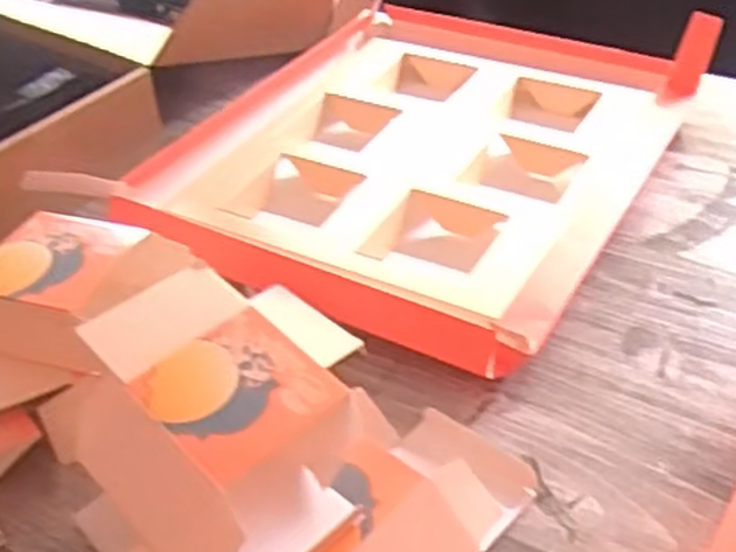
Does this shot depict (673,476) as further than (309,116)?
No

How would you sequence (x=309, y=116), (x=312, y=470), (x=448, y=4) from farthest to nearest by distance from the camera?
(x=448, y=4)
(x=309, y=116)
(x=312, y=470)

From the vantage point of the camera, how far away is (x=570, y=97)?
31.81 inches

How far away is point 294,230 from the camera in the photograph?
0.667m

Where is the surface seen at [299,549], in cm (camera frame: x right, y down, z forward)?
(-3.3, 13.3, 44.2)

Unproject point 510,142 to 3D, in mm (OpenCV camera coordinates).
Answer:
(120, -113, 747)

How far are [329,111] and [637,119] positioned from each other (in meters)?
0.272

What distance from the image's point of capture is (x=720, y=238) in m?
0.670

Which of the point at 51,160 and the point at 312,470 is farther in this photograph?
the point at 51,160

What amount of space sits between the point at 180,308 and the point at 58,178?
0.729ft

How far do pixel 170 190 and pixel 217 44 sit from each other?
0.535 feet

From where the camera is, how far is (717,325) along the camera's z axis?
597mm

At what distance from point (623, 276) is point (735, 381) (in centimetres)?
11.7

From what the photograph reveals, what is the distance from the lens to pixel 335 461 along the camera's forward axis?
1.546ft

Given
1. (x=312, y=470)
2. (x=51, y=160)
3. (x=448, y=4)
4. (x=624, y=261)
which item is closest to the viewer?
(x=312, y=470)

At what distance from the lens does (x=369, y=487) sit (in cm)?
47.1

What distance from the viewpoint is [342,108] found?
812mm

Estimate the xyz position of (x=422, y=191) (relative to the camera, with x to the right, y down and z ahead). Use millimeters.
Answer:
(43, -65, 689)

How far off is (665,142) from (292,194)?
1.021 ft

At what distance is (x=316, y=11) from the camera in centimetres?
90.1

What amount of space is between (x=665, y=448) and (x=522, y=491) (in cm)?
9.2

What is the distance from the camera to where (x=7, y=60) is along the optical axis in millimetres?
830
